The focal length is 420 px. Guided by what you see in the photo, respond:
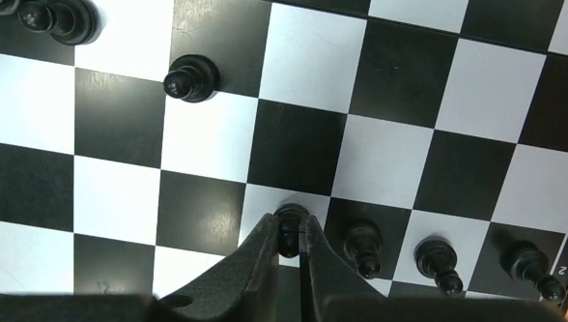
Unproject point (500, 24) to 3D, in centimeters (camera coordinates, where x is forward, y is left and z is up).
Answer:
(13.4, -7.2, 4.5)

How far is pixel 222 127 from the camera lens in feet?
0.48

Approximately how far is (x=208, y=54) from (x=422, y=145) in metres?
0.08

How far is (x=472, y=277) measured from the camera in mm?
161

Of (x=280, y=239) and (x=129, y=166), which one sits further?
(x=129, y=166)

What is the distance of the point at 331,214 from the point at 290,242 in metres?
0.05

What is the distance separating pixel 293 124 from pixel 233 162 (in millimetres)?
26

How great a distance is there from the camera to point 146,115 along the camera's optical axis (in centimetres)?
14.8

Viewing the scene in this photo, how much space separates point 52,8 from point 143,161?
5.5cm

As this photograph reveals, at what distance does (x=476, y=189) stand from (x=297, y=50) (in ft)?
0.27

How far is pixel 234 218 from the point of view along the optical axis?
0.16 m

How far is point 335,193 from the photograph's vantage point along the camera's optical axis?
0.15 meters

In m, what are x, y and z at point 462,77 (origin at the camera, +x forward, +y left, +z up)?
(0.139, -0.061, 0.028)

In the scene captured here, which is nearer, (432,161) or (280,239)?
(280,239)

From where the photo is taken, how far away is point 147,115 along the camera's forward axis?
0.15 meters

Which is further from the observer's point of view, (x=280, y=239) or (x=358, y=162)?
(x=358, y=162)

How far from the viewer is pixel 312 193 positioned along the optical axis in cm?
15.4

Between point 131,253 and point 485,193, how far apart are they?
137mm

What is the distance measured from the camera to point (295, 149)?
0.15 metres

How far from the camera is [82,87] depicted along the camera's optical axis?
5.76 inches

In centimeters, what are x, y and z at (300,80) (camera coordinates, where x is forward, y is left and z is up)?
(14.2, -0.6, 2.7)
